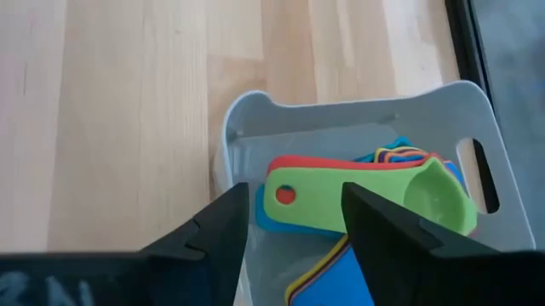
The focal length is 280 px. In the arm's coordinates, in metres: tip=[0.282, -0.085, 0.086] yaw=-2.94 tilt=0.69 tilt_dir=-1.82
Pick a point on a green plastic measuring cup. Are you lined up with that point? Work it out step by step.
Green plastic measuring cup: pixel (316, 201)
Spot straight below the gripper: (258, 205)
Gap right in the image ~ 0.028 m
Gap up in the image ~ 0.002 m
Image right, in the arm's axes = (cos(yaw), sin(yaw)) = (cos(-2.94), sin(-2.94)) = (-0.980, -0.200)
Image up, in the arm's axes = (-sin(yaw), cos(yaw)) = (0.200, -0.980)
Move = gap right * image right + gap up * image up = 0.028 * (-0.980, -0.200) + 0.002 * (0.200, -0.980) = (-0.027, -0.008) m
New position = tip + move = (0.282, -0.085) + (-0.027, -0.008) = (0.255, -0.093) m
Length of the move = sqrt((-0.027)**2 + (-0.008)**2) = 0.028 m
Lined up (within 0.02 m)? 0.028 >= 0.02, so no
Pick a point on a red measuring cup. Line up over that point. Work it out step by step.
Red measuring cup: pixel (340, 164)
Spot straight below the gripper: (258, 205)
Gap right in the image ~ 0.039 m
Gap up in the image ~ 0.023 m
Image right, in the arm's axes = (cos(yaw), sin(yaw)) = (cos(-2.94), sin(-2.94)) = (-0.980, -0.200)
Image up, in the arm's axes = (-sin(yaw), cos(yaw)) = (0.200, -0.980)
Move = gap right * image right + gap up * image up = 0.039 * (-0.980, -0.200) + 0.023 * (0.200, -0.980) = (-0.034, -0.030) m
New position = tip + move = (0.282, -0.085) + (-0.034, -0.030) = (0.248, -0.115) m
Length of the move = sqrt((-0.034)**2 + (-0.030)**2) = 0.045 m
Lined up before the move (within 0.02 m)? 0.045 >= 0.02, so no
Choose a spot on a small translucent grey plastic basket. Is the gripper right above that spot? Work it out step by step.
Small translucent grey plastic basket: pixel (341, 115)
Spot straight below the gripper: (258, 205)
Gap right in the image ~ 0.067 m
Gap up in the image ~ 0.069 m
Image right, in the arm's axes = (cos(yaw), sin(yaw)) = (cos(-2.94), sin(-2.94)) = (-0.980, -0.200)
Image up, in the arm's axes = (-sin(yaw), cos(yaw)) = (0.200, -0.980)
Move = gap right * image right + gap up * image up = 0.067 * (-0.980, -0.200) + 0.069 * (0.200, -0.980) = (-0.052, -0.081) m
New position = tip + move = (0.282, -0.085) + (-0.052, -0.081) = (0.230, -0.166) m
Length of the move = sqrt((-0.052)**2 + (-0.081)**2) = 0.096 m
Lined up (within 0.02 m)? 0.096 >= 0.02, so no
